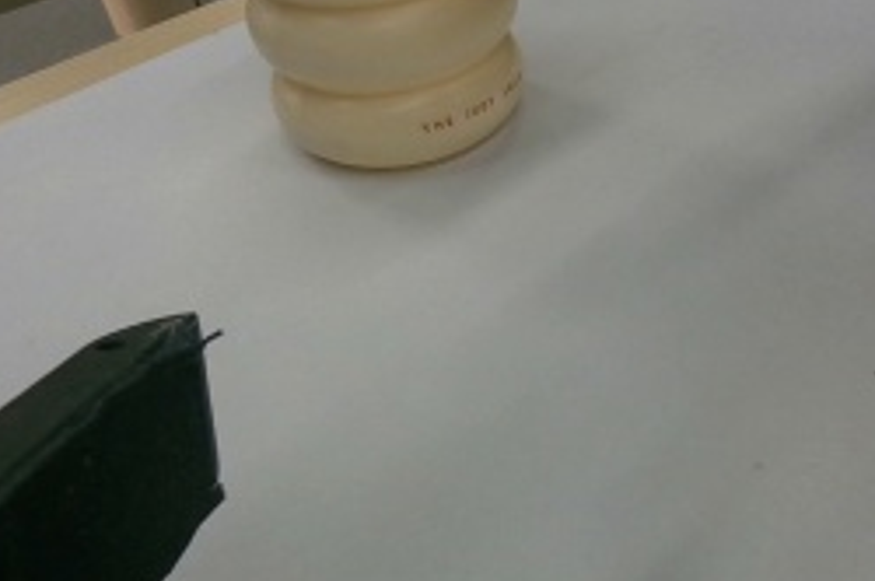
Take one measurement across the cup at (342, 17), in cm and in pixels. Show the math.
Physical size ≈ 9.5 cm
Edges: (246, 17), (512, 17)
Size in the image = 512 − 246 = 266 px
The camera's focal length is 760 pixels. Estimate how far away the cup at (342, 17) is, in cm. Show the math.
Distance from the camera = focal length × physical size ÷ size in the image = 760 × 9.5 ÷ 266 = 27.1 cm
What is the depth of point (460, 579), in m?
0.178
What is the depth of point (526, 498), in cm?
19.2
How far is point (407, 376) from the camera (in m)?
0.224
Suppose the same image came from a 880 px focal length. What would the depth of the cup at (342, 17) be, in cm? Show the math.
Distance from the camera = focal length × physical size ÷ size in the image = 880 × 9.5 ÷ 266 = 31.4 cm
